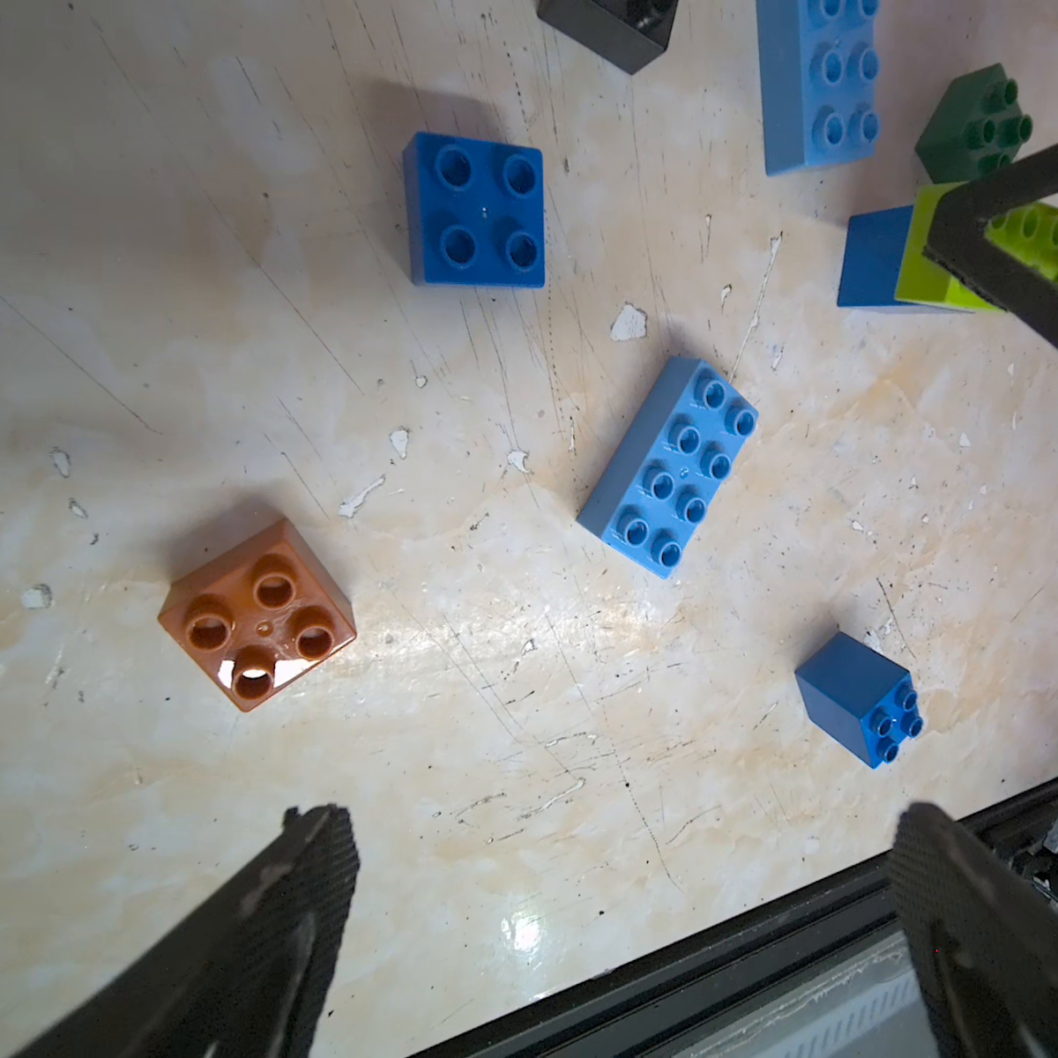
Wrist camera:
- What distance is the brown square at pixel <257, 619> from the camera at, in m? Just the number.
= 0.144
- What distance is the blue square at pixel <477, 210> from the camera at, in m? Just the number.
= 0.145
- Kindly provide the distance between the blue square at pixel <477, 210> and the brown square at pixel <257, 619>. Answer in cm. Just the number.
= 10.8
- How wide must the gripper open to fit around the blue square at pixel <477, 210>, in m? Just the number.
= 0.033
